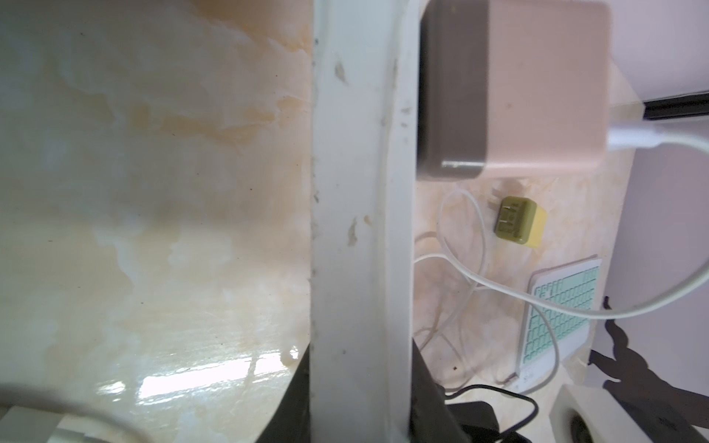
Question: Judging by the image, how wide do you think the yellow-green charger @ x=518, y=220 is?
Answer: 1.9 in

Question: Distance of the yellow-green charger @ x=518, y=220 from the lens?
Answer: 9.4 in

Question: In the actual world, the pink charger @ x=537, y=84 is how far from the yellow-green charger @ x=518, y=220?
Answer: 8.4 in

